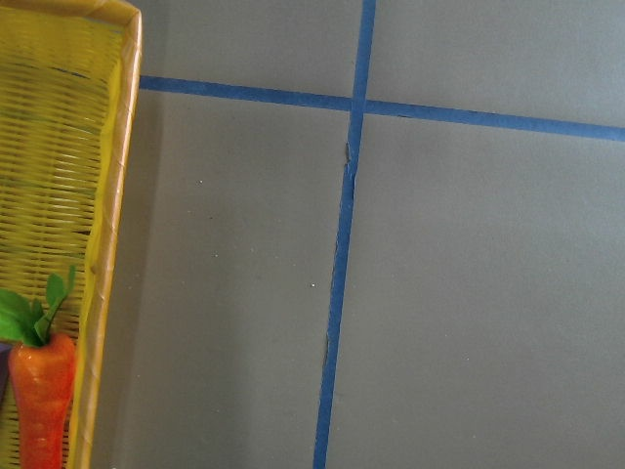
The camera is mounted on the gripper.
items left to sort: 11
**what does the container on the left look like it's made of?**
it looks like woven wicker or bamboo strips.

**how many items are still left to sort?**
11 items

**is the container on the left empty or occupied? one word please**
occupied

**Tell me the distance between the camera and pixel (86,360). Report lengths in m. Roughly is fine. Number only.**
0.28

**Let me know the depth of the carrot at (39,401). Report lengths in m. Roughly is fine. Number only.**
0.30

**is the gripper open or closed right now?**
can't tell, it's not in view

